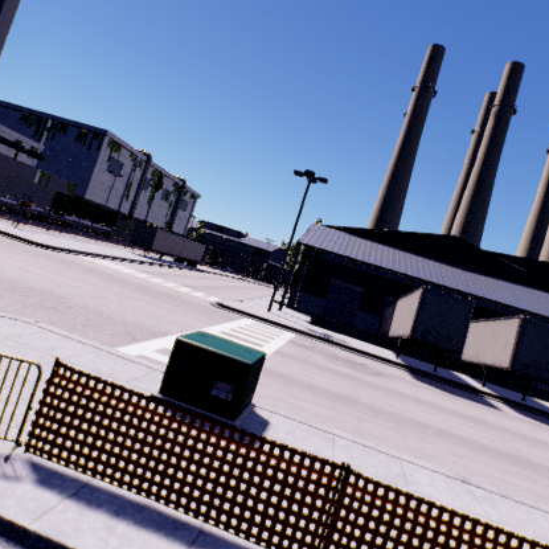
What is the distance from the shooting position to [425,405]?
1507 centimetres

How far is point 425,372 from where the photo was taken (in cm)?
2276

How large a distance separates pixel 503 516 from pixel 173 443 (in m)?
5.63

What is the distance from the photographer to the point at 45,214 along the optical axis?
47.7 meters

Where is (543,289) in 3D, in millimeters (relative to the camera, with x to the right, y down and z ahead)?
(22586, 1190, 34607)

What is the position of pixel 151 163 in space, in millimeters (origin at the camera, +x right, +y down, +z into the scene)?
(-22551, -20634, 78343)

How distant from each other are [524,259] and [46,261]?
3558cm

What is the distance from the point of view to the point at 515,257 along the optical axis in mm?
35497

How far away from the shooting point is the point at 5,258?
1880cm

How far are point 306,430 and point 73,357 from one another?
4499 millimetres

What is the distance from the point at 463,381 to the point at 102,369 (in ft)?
70.0

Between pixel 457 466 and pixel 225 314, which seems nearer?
pixel 457 466

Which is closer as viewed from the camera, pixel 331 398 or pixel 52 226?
pixel 331 398

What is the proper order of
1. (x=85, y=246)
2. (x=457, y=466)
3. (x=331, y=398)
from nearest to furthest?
(x=457, y=466)
(x=331, y=398)
(x=85, y=246)

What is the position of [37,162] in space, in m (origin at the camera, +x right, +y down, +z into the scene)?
(-36.70, -17.62, 66.88)

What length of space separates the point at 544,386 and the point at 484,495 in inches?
1301

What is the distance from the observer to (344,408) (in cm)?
1140

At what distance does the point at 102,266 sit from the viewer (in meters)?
27.5

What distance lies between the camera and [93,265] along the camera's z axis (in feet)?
87.5

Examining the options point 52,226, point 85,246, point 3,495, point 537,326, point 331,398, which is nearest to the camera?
point 3,495

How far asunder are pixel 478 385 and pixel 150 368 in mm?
21130

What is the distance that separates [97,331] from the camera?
11492 mm

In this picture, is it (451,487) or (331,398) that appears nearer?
(451,487)
